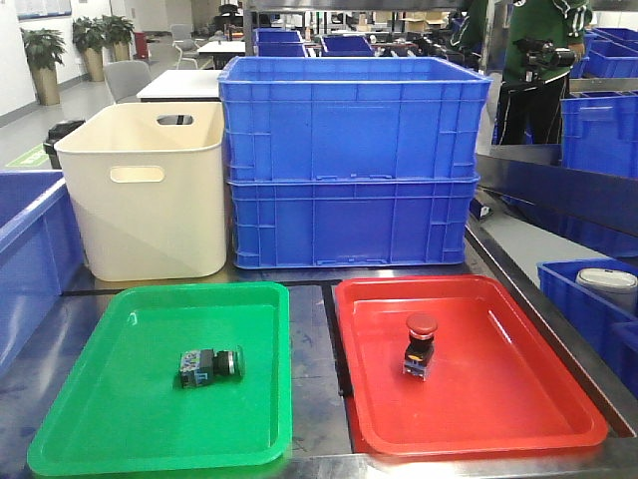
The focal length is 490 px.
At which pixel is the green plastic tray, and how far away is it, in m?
(126, 397), 0.596 m
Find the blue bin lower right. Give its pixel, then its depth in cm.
(602, 326), 100.6 cm
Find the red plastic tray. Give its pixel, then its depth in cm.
(490, 383), 61.8 cm
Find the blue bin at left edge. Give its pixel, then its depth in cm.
(43, 259), 72.6 cm
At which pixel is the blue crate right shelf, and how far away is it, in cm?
(599, 135), 96.3 cm
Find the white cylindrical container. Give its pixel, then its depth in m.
(619, 286), 1.143 m
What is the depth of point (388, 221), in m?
0.839
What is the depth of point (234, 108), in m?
0.749
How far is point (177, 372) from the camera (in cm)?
63.3
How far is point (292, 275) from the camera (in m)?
0.872
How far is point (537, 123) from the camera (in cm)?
299.7
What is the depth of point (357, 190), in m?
0.817
